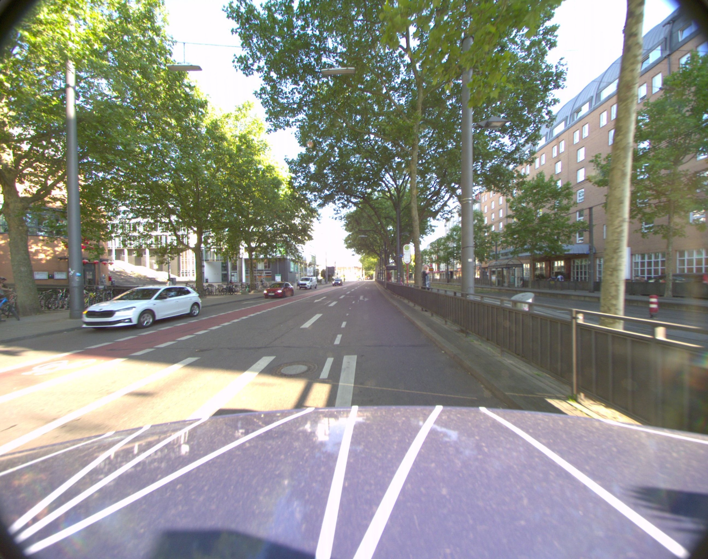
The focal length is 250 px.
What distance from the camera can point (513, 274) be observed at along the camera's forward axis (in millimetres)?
28531

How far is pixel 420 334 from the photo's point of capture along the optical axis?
269 inches

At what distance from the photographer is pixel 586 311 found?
11.5 meters

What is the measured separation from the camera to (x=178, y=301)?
400 inches

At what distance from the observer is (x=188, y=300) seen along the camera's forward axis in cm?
1078

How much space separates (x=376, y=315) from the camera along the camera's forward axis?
35.7ft

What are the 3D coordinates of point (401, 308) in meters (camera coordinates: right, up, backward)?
(2.12, -1.23, -11.45)

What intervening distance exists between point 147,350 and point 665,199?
22.2m

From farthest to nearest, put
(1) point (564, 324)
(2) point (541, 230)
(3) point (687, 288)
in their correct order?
1. (2) point (541, 230)
2. (3) point (687, 288)
3. (1) point (564, 324)

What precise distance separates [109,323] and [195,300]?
138 inches

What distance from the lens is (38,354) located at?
6.22m

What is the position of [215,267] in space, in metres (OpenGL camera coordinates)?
(-39.61, 4.12, -70.26)

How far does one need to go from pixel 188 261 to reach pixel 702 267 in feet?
273

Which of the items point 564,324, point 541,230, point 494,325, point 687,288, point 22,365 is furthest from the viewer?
point 541,230

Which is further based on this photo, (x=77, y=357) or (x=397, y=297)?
(x=397, y=297)

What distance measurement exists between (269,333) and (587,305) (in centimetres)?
1681

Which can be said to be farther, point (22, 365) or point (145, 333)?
point (145, 333)

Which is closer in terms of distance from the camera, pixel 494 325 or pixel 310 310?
pixel 494 325

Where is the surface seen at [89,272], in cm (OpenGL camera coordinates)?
(-3393, 119, -3170)

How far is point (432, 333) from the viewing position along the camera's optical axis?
21.7 ft

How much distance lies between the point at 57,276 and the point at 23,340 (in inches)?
1293

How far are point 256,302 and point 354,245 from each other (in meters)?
29.6

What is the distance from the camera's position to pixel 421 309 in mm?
9741
